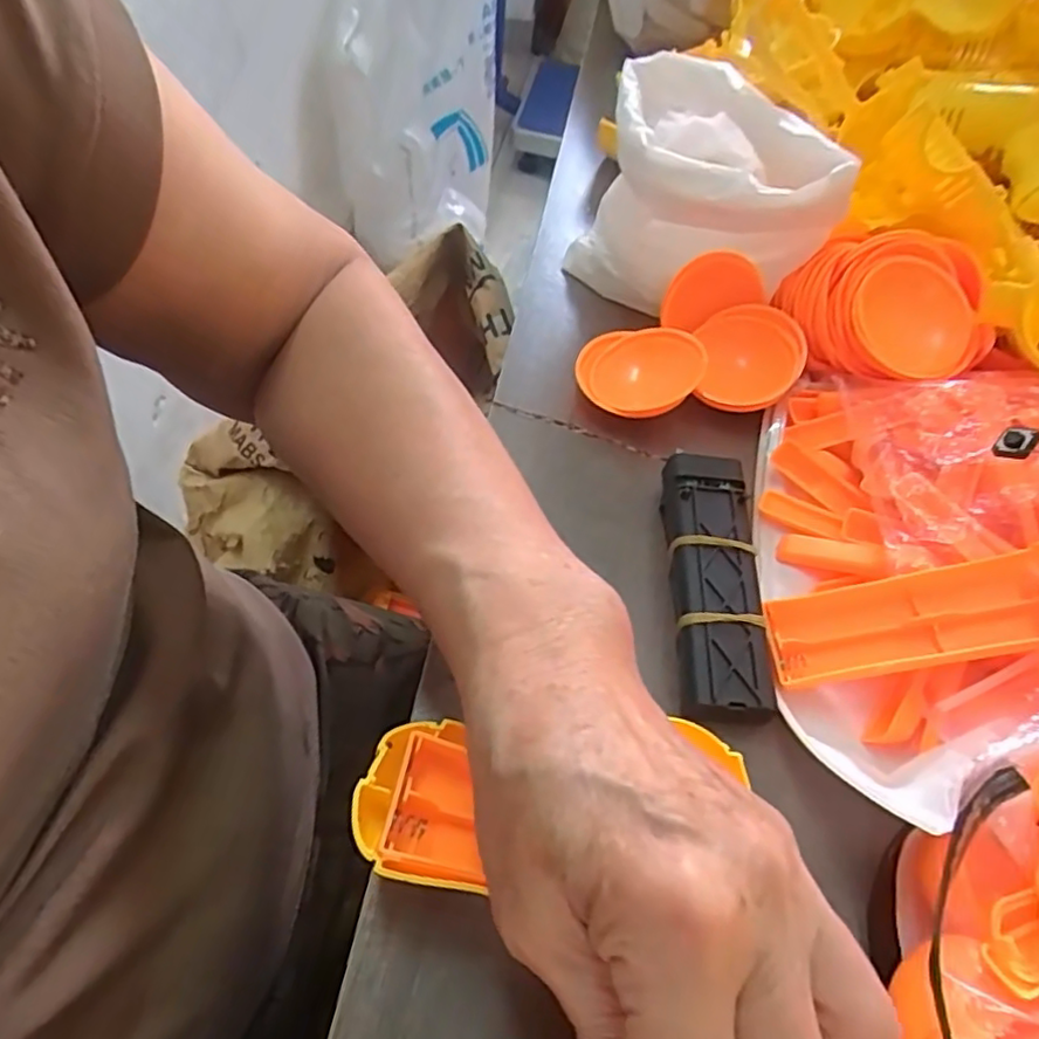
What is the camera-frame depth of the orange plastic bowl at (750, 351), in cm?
34.9
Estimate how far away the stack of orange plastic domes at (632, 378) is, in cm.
34.5
